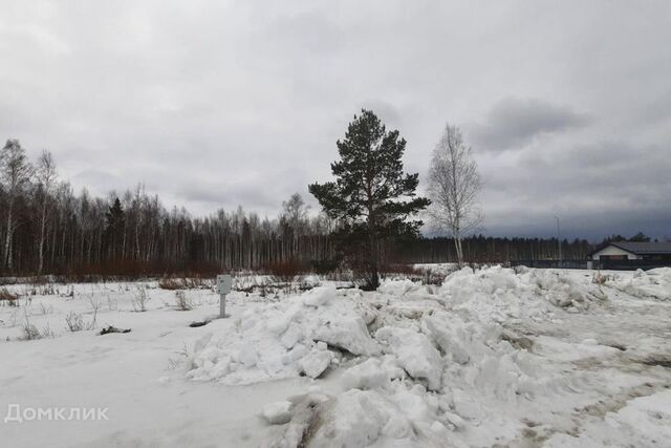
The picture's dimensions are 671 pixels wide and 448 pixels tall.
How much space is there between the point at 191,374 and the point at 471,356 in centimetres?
325

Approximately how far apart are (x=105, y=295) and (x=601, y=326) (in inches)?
575

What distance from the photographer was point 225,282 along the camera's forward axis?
7.14 m

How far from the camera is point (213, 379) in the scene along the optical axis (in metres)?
3.53

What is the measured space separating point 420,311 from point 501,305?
4.58 meters

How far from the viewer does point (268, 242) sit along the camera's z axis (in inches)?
1978

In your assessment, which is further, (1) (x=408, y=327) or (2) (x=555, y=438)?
(1) (x=408, y=327)

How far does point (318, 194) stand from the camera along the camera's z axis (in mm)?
15930

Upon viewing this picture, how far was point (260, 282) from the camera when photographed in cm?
1581

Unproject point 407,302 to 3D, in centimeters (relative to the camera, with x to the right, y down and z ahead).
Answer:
(167, 183, 759)

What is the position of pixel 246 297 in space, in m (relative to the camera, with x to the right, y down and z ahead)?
(-2.93, 2.43, 10.83)

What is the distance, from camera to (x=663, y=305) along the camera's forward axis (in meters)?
10.4

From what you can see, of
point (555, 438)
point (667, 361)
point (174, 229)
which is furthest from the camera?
point (174, 229)

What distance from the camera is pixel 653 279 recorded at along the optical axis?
44.7ft

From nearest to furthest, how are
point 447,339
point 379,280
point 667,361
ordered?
1. point 447,339
2. point 667,361
3. point 379,280

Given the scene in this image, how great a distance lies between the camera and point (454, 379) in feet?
11.7

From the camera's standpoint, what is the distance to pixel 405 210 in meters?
15.4

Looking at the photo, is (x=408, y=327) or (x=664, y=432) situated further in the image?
(x=408, y=327)

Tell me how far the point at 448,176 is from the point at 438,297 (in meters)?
16.1

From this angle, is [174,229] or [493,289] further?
[174,229]

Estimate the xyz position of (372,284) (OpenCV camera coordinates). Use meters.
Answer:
(1.64, 2.68, 14.44)

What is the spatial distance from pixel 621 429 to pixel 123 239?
43302mm

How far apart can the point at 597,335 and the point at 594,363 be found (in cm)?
248
